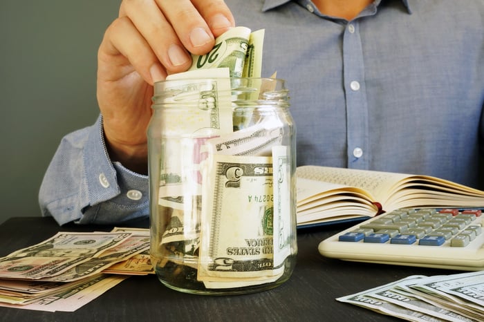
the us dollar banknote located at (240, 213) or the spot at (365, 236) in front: The us dollar banknote located at (240, 213).
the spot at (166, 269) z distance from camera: 17.9 in.
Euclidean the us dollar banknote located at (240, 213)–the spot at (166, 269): 2.2 in.
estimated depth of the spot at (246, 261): 17.1 in.
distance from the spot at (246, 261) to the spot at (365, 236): 4.1 in.
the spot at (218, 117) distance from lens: 17.5 in.
